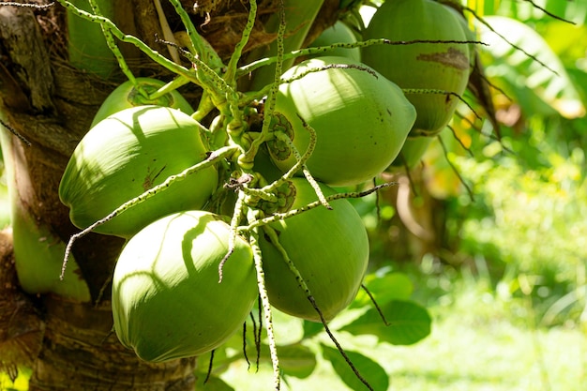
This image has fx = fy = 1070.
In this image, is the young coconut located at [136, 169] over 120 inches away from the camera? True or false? false
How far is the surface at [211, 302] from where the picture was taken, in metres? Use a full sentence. The z-distance from the camera to the surface at [211, 302] is 1.22 metres.
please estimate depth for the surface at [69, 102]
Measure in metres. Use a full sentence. From where the picture was taken, the surface at [69, 102] is about 1.38 metres away.
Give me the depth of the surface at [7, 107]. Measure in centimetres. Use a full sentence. Seen from the camera, the surface at [7, 107] lies at a depth of 136 centimetres.
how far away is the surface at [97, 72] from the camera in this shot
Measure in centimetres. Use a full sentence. The distance from the camera to the surface at [97, 72] is 138 centimetres.
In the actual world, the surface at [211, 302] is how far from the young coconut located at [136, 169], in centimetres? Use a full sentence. The direct distance between the surface at [211, 302] and the young coconut located at [136, 169] works out to 18 centimetres.
